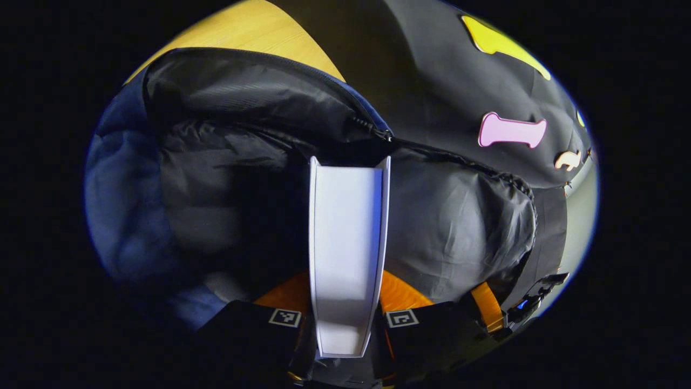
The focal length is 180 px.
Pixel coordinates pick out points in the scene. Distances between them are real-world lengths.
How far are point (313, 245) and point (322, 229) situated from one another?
0.011m

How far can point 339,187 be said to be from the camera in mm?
87

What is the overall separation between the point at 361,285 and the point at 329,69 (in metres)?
0.435

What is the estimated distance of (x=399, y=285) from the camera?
0.099m

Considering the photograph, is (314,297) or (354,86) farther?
(354,86)

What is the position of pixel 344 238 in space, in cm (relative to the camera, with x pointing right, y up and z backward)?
(-0.1, -2.5, -8.7)

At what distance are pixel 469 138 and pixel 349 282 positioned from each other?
58.1 cm

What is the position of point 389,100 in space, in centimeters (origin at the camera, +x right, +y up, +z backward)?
(11.9, 29.5, -38.5)

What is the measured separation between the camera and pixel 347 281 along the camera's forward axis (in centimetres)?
8.7

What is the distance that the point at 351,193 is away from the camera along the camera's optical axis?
8.8 cm

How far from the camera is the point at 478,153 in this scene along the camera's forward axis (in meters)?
0.455

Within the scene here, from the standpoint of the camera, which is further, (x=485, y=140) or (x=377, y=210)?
(x=485, y=140)

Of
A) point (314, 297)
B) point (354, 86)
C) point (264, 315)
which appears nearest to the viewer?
point (264, 315)

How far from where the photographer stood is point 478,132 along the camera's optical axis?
1.215 feet

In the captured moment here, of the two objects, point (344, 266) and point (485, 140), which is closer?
point (344, 266)

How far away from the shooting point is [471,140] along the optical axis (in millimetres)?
418

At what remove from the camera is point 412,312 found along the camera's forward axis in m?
0.061

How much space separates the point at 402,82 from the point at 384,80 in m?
0.045

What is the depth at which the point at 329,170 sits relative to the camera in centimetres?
8.6

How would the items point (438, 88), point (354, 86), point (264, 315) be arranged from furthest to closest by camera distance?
point (354, 86) → point (438, 88) → point (264, 315)

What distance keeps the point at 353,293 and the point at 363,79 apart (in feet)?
1.493

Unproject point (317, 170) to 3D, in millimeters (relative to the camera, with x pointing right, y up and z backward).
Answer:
(-14, 15, -85)

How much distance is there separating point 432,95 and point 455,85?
3.12 inches
